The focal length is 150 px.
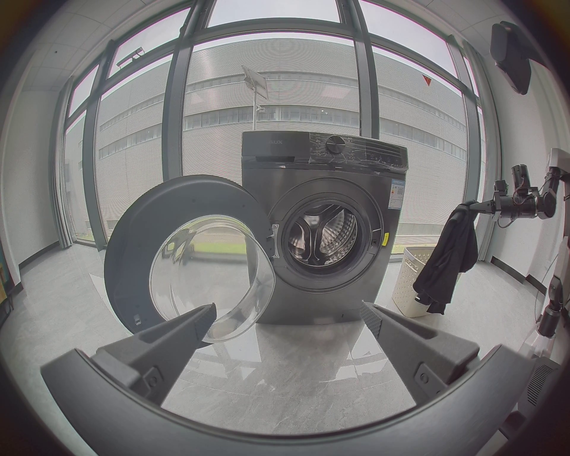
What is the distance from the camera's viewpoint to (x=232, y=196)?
343 millimetres

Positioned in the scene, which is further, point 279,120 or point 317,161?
point 279,120

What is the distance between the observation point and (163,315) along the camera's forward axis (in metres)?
0.240

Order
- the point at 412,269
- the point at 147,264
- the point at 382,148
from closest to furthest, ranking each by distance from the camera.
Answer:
the point at 147,264 < the point at 382,148 < the point at 412,269

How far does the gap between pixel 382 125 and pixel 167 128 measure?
1601 mm

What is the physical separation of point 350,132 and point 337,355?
1.356 metres

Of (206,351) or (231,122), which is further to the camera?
(231,122)

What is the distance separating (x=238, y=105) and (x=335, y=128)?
73.6cm

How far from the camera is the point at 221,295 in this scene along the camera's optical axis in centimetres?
34.5

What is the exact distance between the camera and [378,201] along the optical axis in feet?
1.614

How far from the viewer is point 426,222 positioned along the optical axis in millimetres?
1193

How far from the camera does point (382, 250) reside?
1.813 ft

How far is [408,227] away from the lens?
1.213 meters

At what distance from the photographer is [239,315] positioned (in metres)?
0.362

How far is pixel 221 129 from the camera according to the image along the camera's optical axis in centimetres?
98.0

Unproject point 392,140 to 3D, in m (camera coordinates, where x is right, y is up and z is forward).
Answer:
(0.843, 0.689, 0.957)

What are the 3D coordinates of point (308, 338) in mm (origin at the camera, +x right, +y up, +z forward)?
(109, -517, 624)

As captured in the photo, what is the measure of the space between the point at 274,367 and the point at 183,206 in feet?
2.165

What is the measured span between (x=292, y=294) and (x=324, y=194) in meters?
0.418

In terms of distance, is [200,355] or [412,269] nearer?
[200,355]

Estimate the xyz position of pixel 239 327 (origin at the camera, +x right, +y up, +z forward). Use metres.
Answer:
(-0.110, -0.241, 0.327)

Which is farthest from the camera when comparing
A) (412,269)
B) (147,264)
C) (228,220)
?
(412,269)

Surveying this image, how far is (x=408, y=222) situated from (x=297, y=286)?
127.2 cm
